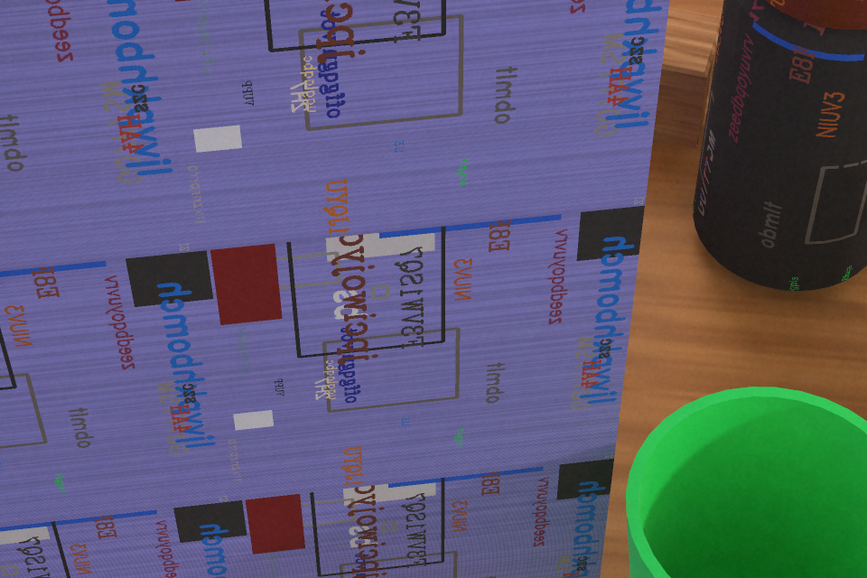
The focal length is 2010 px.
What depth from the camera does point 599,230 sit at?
0.42 meters

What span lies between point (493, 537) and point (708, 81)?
0.22 metres

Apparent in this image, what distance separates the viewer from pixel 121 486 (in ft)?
1.55

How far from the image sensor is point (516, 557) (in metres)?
0.52

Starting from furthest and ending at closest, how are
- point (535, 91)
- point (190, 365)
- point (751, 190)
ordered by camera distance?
point (751, 190) > point (190, 365) > point (535, 91)

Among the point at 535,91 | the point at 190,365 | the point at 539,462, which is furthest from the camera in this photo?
the point at 539,462

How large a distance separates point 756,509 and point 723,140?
0.13 meters

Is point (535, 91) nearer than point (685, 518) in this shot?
Yes

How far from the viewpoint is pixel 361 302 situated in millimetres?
431

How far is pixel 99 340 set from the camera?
43.0 centimetres

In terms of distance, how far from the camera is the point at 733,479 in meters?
0.52

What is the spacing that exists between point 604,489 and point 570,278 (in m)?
0.09

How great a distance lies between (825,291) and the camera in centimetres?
64.4

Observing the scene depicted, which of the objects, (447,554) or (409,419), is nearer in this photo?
(409,419)

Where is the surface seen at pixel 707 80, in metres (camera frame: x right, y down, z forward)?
(0.090, -0.069, 0.662)

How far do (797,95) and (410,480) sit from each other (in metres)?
0.17

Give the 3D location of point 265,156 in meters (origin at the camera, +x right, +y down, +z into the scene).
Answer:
(-0.033, -0.026, 0.392)

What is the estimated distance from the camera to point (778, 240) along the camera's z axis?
0.62 metres

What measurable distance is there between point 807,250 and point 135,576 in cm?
23.9

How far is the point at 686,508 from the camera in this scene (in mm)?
517

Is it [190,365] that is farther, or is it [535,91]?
[190,365]

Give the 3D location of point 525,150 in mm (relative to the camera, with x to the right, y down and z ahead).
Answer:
(18, -28, 400)

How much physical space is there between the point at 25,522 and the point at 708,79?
0.29 meters
